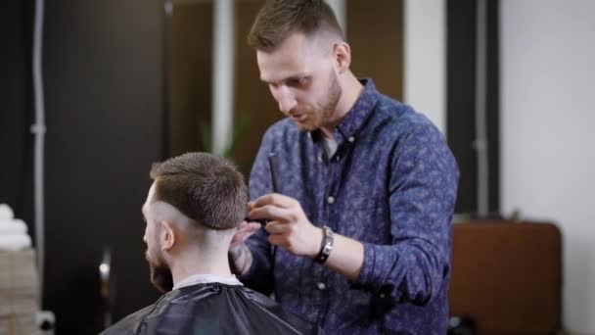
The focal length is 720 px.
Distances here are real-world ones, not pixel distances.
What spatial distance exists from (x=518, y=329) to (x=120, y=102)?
9.63 feet

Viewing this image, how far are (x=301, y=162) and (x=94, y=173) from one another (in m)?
1.15

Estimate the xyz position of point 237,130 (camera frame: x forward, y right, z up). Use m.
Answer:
(5.04, -0.42, 0.26)

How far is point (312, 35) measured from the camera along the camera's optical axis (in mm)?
1771

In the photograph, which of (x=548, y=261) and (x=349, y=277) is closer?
(x=349, y=277)

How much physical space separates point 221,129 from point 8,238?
354 centimetres

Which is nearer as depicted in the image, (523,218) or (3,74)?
(3,74)

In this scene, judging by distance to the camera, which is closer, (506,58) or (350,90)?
(350,90)

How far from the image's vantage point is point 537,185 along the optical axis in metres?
5.02

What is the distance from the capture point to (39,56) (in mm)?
2648

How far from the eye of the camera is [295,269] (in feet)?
6.13

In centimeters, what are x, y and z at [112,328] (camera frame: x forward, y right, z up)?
(155, -40, -35)

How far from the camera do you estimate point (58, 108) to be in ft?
8.87

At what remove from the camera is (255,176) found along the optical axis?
6.64 ft

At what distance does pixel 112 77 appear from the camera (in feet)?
9.21

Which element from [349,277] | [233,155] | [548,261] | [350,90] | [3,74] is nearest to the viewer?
[349,277]

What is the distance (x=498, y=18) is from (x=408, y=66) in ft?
2.50

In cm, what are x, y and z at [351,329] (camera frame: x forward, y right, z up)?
(176, 13, -40)

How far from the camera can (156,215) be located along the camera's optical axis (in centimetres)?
161

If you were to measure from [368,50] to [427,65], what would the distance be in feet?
1.51

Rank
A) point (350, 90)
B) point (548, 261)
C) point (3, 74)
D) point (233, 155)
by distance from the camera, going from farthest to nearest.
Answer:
point (233, 155), point (548, 261), point (3, 74), point (350, 90)

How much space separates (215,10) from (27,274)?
384 centimetres

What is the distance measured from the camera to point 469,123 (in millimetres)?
5414
